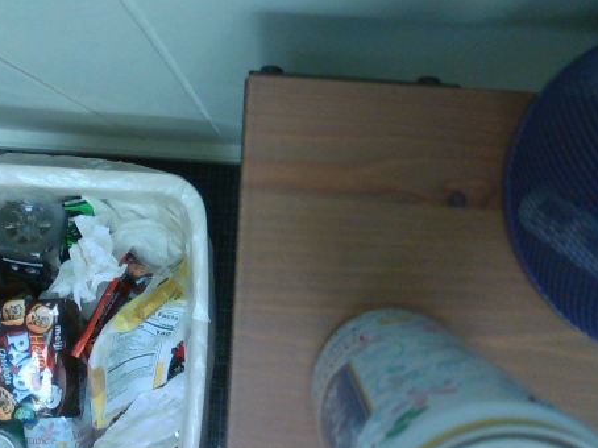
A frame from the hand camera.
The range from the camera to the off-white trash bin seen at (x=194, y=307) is 65.2 centimetres.
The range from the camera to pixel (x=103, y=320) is 71.6 centimetres.
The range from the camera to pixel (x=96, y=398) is 70.6 centimetres.
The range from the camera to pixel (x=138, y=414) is 73.7 centimetres.
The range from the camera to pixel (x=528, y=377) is 29.9 centimetres.
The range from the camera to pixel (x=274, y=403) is 29.4 centimetres.
